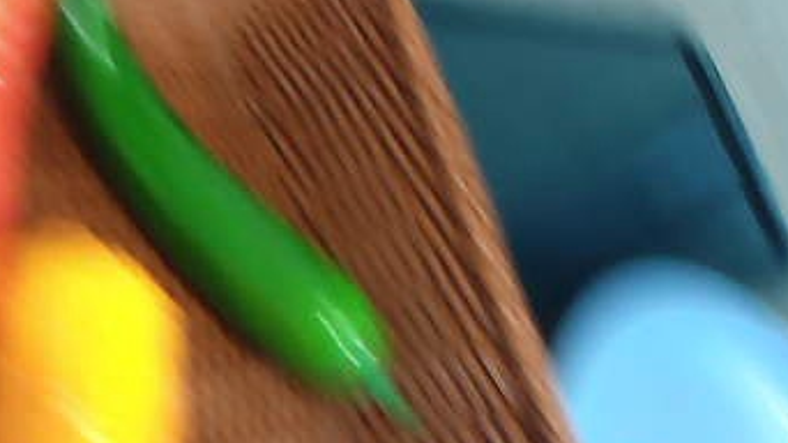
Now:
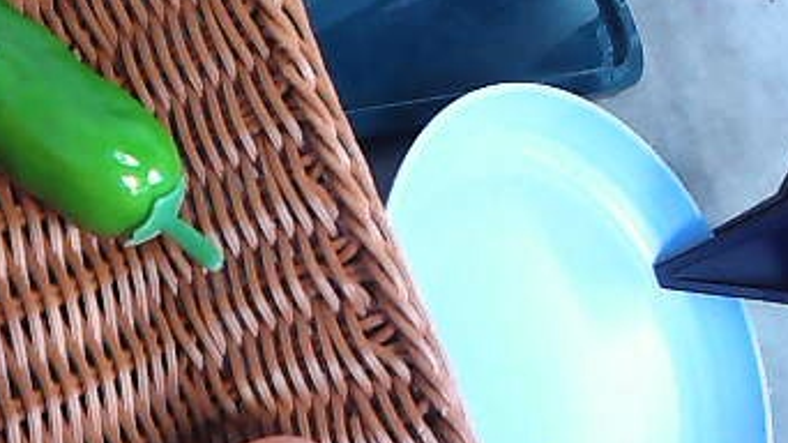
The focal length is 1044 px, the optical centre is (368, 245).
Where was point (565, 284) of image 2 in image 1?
out of view
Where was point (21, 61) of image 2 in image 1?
[268, 253]
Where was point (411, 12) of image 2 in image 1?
[577, 220]
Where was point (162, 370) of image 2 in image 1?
out of view
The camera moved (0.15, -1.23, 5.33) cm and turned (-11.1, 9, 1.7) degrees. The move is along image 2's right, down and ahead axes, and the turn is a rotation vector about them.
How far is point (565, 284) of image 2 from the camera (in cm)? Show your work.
Same point in image 1: out of view, so can't triangulate
Depth ≈ 40.7 cm
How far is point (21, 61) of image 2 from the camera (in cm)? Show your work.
Same point in image 1: (268, 253)
Lens distortion: small
With the camera's turn undone = (268, 253) rotated by (11.1, -9, -1.7) degrees = (92, 51)
Shift in x = 92 − 21 = 71 px
Pixels from centre = 92 − 368 = -276 px
Depth = (focal length × move right − pixels from centre × move ahead) / shift = (1044 × 0.15 − (-276) × 5.33) / 71 = (156.6 − (-1471.08)) / 71 = 1627.68 / 71 = 22.9 cm
